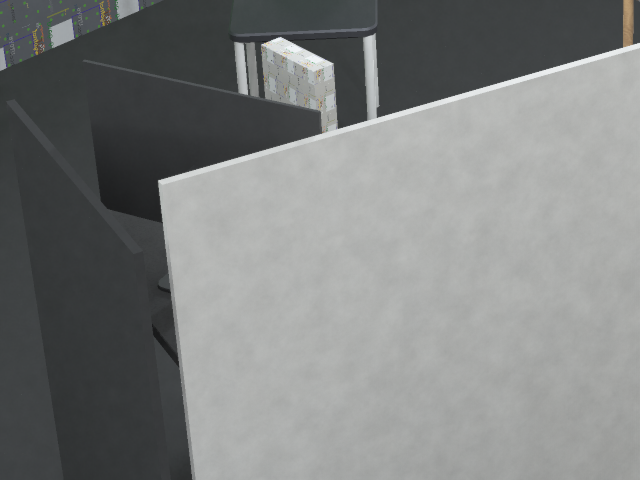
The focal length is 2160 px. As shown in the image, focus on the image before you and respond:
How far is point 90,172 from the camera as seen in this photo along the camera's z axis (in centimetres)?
663.2

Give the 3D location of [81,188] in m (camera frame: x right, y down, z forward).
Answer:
(-0.484, -0.104, 4.388)

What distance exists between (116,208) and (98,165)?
0.104 metres

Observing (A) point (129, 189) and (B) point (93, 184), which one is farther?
(B) point (93, 184)

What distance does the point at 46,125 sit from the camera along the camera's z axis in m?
6.919

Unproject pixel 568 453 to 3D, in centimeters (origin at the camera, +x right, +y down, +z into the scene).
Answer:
(56.6, 48.6, 492.5)

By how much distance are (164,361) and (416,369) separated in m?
1.268

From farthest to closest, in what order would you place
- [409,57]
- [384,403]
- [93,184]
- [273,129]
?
[409,57] > [93,184] > [384,403] > [273,129]

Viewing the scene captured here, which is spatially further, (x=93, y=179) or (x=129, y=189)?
(x=93, y=179)

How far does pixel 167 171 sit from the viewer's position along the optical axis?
4.527m

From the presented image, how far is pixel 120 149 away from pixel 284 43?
0.552 meters

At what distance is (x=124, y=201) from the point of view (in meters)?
4.636

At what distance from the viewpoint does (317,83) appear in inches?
189.23

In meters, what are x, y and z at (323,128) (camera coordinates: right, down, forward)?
(0.008, -0.251, 4.870)

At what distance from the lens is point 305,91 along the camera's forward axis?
190.64 inches

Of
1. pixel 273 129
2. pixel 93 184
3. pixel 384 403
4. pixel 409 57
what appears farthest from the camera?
pixel 409 57

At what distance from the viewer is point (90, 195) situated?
4.361m

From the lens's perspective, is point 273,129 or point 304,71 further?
point 304,71

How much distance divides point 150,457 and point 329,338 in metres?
0.443

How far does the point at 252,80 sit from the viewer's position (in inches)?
269.43

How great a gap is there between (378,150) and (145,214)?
59.6cm

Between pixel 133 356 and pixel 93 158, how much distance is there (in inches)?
95.21

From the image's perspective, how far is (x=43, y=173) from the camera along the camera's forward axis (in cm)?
461.8
